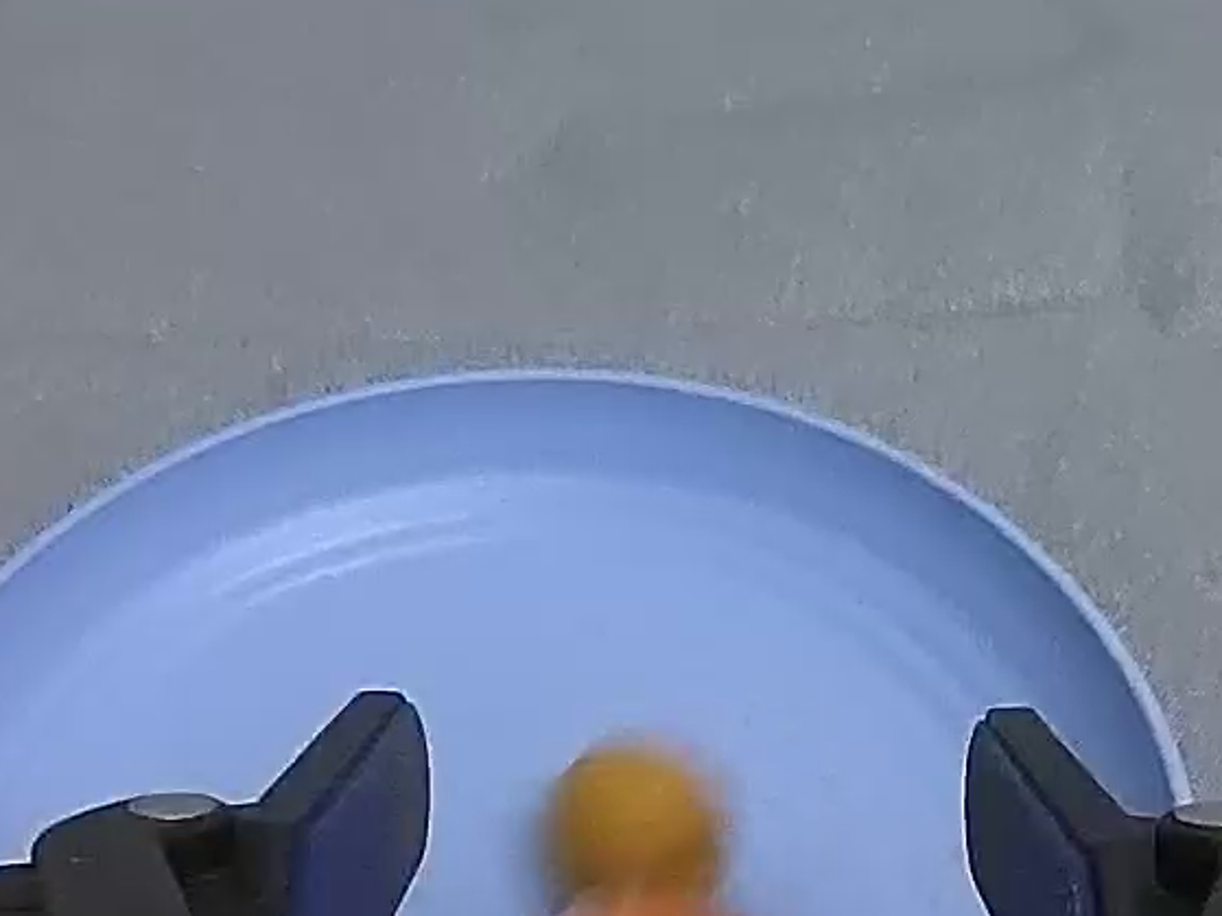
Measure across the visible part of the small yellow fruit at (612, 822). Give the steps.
Actual size ≈ 2.7 cm
Endpoints: (544, 825), (725, 818)
Apparent size = √((725 − 544)² + (825 − 818)²) = 181 px
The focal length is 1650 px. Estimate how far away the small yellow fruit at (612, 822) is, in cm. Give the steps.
Depth = focal length × actual size / apparent size = 1650 × 2.7 / 181 = 24.6 cm
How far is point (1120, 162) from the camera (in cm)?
39.1
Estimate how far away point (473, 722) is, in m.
0.27
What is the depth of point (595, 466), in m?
0.29
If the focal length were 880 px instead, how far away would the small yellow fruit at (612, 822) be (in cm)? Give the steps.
Depth = focal length × actual size / apparent size = 880 × 2.7 / 181 = 13.1 cm
